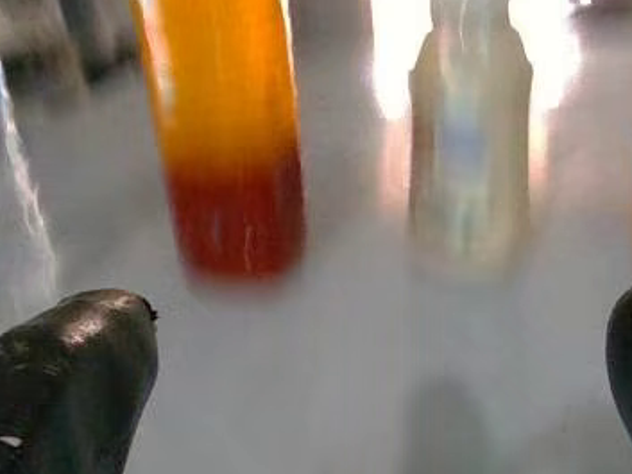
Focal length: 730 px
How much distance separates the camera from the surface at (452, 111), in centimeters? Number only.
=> 30.3
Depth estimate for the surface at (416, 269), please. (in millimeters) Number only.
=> 347
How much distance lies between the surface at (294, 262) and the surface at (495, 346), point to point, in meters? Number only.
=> 0.111
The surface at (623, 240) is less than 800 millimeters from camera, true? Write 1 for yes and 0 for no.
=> 1
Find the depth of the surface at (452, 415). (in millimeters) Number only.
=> 250
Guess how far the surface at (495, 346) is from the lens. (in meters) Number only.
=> 0.287
